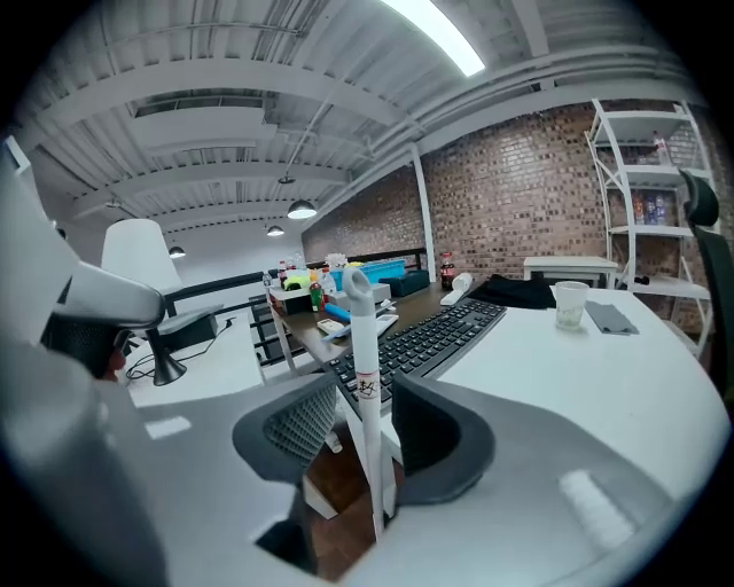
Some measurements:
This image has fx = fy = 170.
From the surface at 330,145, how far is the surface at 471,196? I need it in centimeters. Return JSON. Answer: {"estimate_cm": 218}
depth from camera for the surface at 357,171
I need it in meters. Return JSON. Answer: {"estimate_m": 3.26}
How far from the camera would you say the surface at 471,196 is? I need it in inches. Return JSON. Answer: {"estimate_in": 71}
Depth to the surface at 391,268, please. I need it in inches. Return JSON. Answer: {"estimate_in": 37}
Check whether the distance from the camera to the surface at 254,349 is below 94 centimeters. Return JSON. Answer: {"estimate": true}
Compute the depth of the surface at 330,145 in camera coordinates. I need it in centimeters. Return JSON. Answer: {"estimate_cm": 219}
